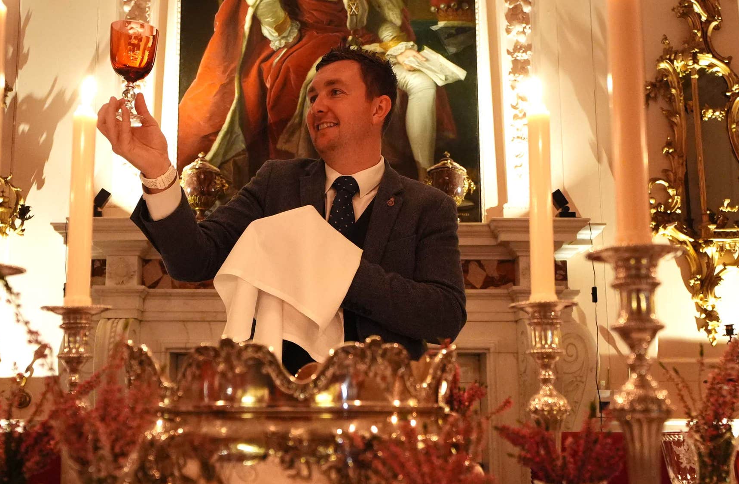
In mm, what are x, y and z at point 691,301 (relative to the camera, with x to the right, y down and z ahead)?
(1534, 285, 4187)

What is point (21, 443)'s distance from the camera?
0.91 metres

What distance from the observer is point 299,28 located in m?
4.37

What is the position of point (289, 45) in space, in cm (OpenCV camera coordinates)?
(-40, -97, 436)

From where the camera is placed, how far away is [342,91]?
1698 millimetres

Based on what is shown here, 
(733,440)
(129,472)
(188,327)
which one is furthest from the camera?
(188,327)

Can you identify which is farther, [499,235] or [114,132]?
[499,235]

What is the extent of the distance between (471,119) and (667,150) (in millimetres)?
950

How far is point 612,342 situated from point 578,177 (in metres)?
0.84

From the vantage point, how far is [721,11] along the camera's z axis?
4.45 m

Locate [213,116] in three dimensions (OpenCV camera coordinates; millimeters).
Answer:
(-765, -616, 4272)

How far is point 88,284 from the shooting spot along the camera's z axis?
117cm

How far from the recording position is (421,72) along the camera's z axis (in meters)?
4.34

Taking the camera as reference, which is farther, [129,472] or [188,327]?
[188,327]

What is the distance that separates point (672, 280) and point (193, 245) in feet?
10.6

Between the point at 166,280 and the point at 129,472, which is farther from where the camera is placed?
the point at 166,280

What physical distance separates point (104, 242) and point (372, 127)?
2.46 metres

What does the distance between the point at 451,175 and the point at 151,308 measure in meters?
1.53

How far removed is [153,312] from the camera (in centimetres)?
395

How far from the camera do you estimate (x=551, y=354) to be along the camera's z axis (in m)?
1.16

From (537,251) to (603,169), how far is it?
10.9ft

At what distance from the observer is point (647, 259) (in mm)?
757

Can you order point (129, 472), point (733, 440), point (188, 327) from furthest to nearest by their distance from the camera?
point (188, 327) > point (733, 440) > point (129, 472)
